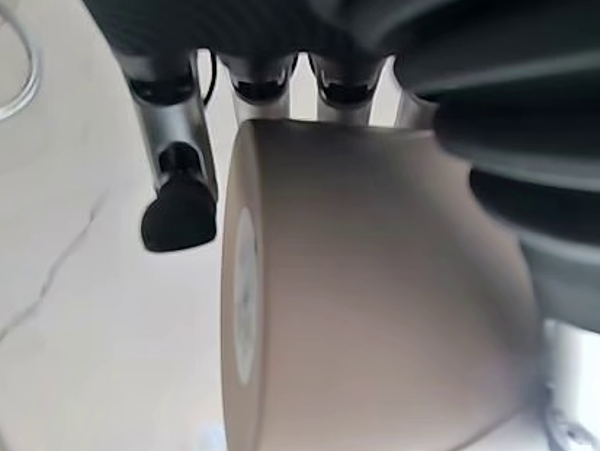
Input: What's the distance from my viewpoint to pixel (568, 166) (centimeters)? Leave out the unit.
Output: 6
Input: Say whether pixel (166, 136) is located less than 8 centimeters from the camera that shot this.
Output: No.
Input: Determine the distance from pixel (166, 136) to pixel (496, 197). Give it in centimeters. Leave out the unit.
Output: 8
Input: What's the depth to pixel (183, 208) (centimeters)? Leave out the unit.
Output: 11
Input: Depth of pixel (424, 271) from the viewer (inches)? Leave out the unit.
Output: 4
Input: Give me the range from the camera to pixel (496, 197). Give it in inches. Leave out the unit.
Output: 3
